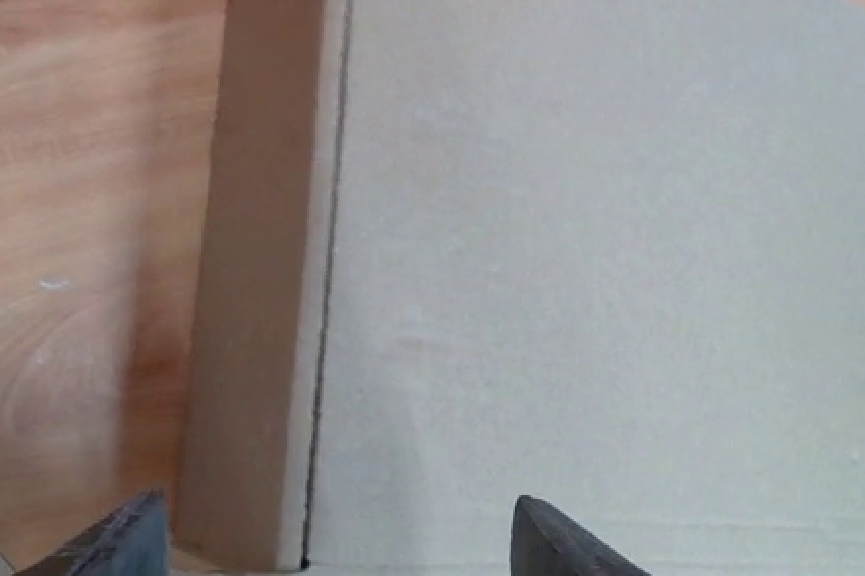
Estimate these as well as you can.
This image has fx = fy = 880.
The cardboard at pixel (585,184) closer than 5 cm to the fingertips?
No
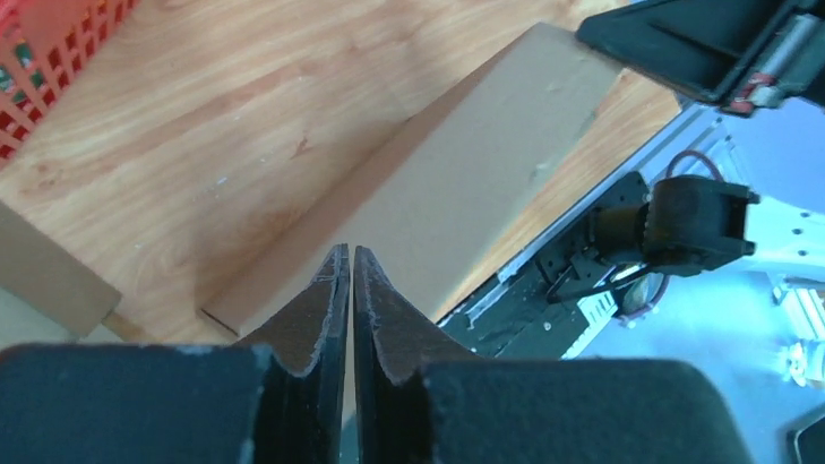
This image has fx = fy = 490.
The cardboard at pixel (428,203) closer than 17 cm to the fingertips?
Yes
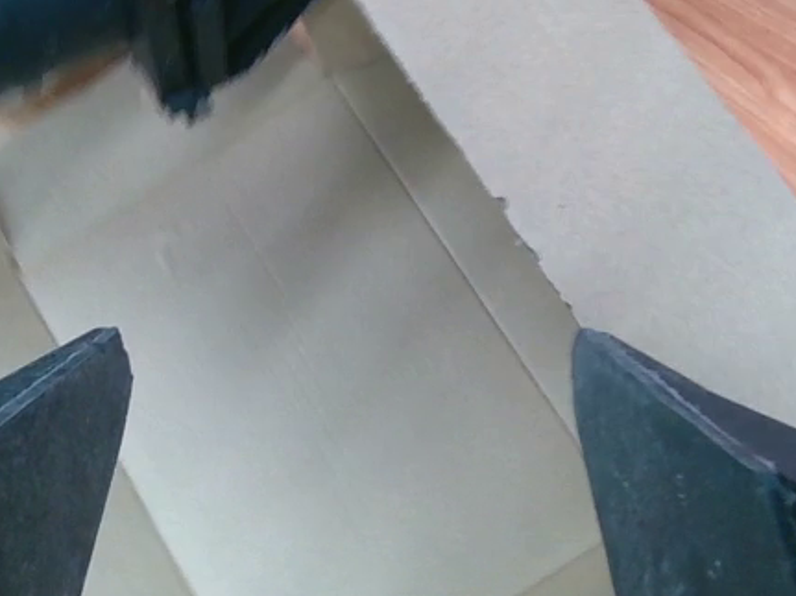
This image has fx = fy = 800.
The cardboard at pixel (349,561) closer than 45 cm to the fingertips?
Yes
